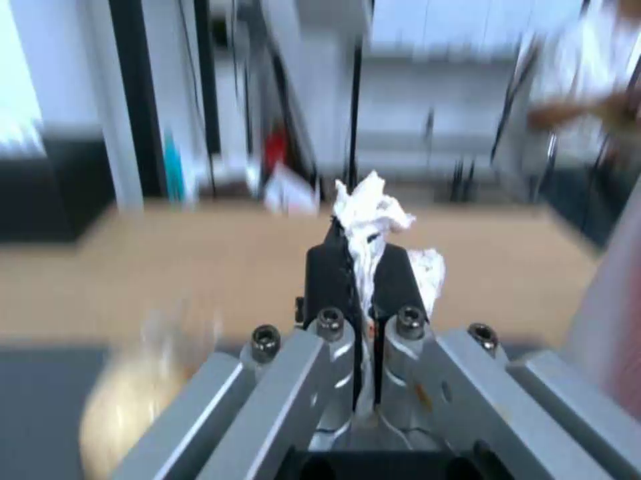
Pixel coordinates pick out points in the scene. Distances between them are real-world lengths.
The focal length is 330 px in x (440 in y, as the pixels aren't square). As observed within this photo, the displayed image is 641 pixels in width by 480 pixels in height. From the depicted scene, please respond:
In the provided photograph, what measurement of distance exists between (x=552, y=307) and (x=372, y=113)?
2533 mm

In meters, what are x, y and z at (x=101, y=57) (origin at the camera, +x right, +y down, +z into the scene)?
(-0.443, -0.273, 0.646)

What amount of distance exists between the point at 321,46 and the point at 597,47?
1789mm

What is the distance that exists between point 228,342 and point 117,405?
0.430ft

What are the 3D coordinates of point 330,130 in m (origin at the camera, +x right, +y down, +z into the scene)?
(0.079, -0.722, 2.905)

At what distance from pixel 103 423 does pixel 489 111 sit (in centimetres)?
317.5

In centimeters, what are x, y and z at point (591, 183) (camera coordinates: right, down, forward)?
(110.4, -16.6, 132.0)

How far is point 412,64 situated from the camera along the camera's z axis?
263.8 centimetres

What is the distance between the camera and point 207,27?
1086mm

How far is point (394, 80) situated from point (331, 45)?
557 millimetres

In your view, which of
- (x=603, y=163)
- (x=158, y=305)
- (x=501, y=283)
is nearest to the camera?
(x=158, y=305)

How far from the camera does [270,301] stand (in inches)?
15.42

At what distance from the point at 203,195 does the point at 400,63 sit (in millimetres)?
2213

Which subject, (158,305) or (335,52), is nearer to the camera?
(158,305)

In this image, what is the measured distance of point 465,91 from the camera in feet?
8.962

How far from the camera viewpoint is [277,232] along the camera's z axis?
1.684 ft

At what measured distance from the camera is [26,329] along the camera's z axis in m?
0.339

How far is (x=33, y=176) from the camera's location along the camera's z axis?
0.414 metres

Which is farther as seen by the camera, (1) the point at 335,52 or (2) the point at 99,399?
(1) the point at 335,52

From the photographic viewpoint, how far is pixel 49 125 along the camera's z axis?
53.2 cm

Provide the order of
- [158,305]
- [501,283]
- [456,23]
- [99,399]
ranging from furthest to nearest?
[456,23], [501,283], [158,305], [99,399]

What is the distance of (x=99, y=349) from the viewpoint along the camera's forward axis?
12.76 inches
